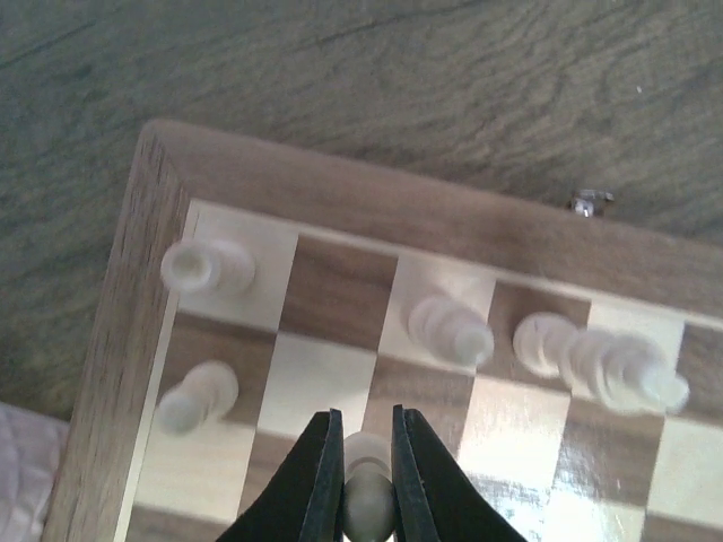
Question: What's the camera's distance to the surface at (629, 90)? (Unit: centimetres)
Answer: 16.2 cm

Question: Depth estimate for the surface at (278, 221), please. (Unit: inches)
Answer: 5.2 in

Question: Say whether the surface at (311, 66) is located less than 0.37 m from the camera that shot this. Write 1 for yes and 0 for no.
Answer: 1

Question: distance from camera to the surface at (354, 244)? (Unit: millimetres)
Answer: 133 mm

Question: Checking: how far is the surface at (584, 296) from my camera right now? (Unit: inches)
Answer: 5.3 in

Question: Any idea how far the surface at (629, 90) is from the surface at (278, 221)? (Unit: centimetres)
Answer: 13.7 cm

